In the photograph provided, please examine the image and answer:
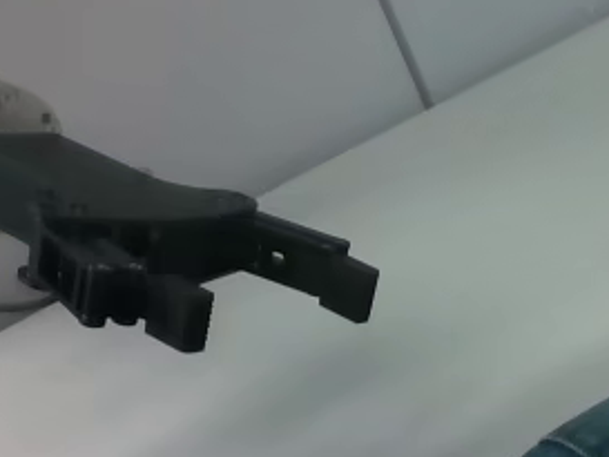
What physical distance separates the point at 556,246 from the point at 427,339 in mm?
85

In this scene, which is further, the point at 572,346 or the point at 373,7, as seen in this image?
the point at 373,7

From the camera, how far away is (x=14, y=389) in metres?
0.797

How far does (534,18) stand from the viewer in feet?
3.071

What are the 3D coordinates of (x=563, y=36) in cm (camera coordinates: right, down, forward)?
(18.3, -13.6, 94.6)

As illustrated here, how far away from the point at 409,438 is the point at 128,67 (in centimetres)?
40.1

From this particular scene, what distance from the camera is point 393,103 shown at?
0.930m

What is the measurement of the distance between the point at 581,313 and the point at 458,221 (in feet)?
0.514

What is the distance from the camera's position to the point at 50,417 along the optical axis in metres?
0.735

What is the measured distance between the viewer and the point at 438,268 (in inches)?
27.17

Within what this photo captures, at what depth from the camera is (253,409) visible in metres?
0.641

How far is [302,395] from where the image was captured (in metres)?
0.633

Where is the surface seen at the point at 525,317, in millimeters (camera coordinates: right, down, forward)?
(99, 40, 603)

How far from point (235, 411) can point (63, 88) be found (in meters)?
0.305

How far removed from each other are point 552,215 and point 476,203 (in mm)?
64

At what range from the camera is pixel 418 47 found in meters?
0.921

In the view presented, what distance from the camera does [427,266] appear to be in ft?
2.292

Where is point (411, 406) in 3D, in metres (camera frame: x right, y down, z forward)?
(0.046, 0.077, 0.578)

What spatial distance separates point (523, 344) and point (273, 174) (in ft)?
1.213
